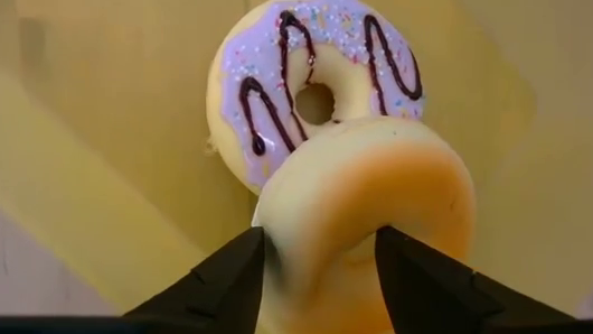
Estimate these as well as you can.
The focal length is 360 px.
[request] Give me the direct distance from the pale round bun at (376, 213) to point (25, 213). Give it in cm.
[reply] About 12.9cm
[request] How far into the scene is the pale round bun at (376, 213), counting from the camera, in cm?
[reply] About 10.4cm
[request] What's the camera depth reading for the purple-frosted donut at (314, 72), in cm?
[reply] About 13.0cm
[request] Could you estimate how far point (25, 213) is from the camera, in cm?
[reply] About 13.3cm
[request] Please tell me the depth of point (545, 172) as seen from the camera. Give it in cm.
[reply] About 18.3cm
[request] What's the z-distance of point (271, 112) from the camera, in cm?
[reply] About 12.3cm
